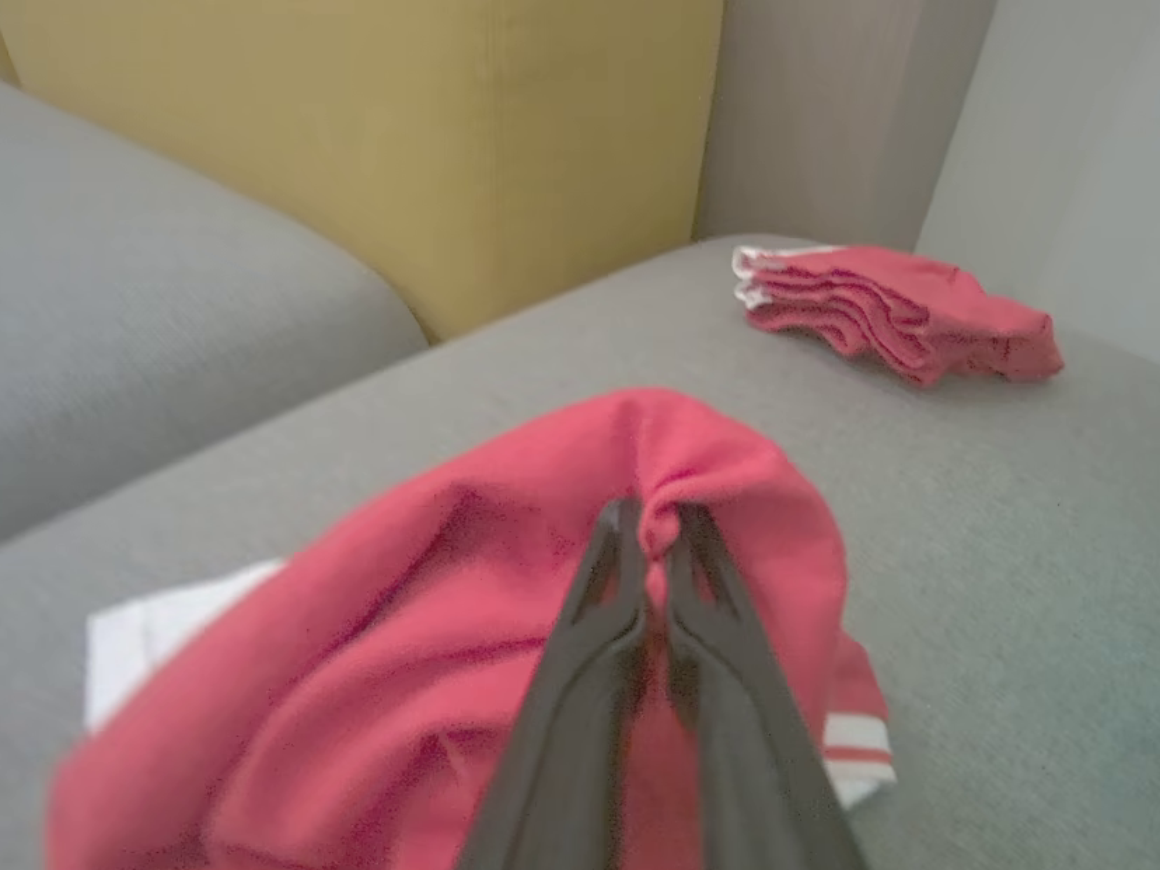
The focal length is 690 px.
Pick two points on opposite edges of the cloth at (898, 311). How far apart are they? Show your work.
True size ≈ 21.4 cm
Opposite edges: (735, 253), (1059, 369)
Apparent size = √((1059 − 735)² + (369 − 253)²) = 344 px
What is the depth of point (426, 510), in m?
0.101
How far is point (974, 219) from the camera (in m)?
0.857
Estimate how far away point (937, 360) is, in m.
0.383
